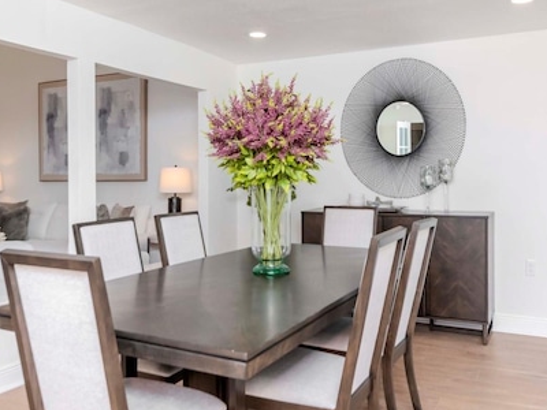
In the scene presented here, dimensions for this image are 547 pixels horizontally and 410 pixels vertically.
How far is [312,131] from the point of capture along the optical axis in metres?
2.43

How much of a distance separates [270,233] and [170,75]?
7.54ft

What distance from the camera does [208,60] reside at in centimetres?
493

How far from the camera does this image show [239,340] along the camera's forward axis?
1.58 m

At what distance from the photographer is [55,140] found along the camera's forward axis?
648 cm

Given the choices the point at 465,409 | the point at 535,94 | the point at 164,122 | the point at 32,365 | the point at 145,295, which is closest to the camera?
the point at 32,365

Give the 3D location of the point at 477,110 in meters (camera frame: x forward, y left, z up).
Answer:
(4.47, -1.63, 0.76)

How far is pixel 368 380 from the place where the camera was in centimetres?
212

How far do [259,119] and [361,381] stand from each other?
1122 mm

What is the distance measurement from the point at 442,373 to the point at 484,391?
1.03 feet

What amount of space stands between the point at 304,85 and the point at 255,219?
2.75 m

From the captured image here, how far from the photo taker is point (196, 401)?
5.95ft

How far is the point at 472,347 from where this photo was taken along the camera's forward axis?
157 inches

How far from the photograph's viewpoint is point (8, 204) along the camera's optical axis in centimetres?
631

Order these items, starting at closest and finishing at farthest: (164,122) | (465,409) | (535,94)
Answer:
1. (465,409)
2. (535,94)
3. (164,122)

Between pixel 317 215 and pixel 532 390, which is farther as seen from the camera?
pixel 317 215

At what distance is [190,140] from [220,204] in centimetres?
85

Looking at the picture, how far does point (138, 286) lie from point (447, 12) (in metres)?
2.76

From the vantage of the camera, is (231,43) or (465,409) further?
(231,43)

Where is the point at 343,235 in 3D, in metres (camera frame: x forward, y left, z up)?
(3.85, -0.48, -0.21)

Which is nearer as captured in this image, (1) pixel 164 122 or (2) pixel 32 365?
(2) pixel 32 365

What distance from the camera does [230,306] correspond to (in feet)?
6.53

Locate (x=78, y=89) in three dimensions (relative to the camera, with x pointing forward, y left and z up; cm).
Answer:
(360, 127, 75)
